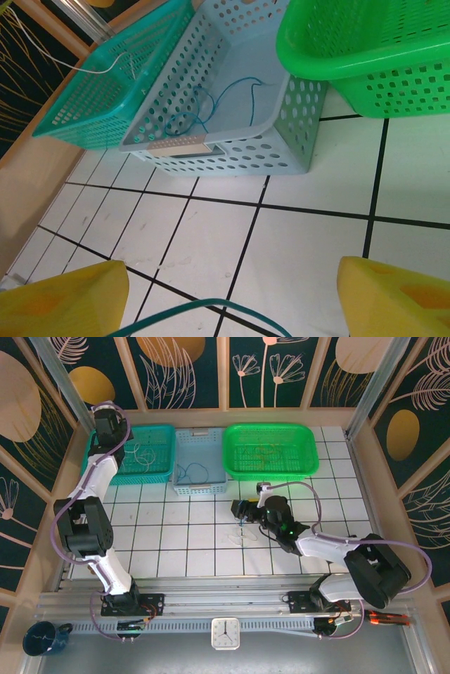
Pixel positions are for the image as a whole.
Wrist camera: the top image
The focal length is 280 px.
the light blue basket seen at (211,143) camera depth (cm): 23.1
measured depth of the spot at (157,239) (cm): 32.8
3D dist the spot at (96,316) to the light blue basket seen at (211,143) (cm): 17.0
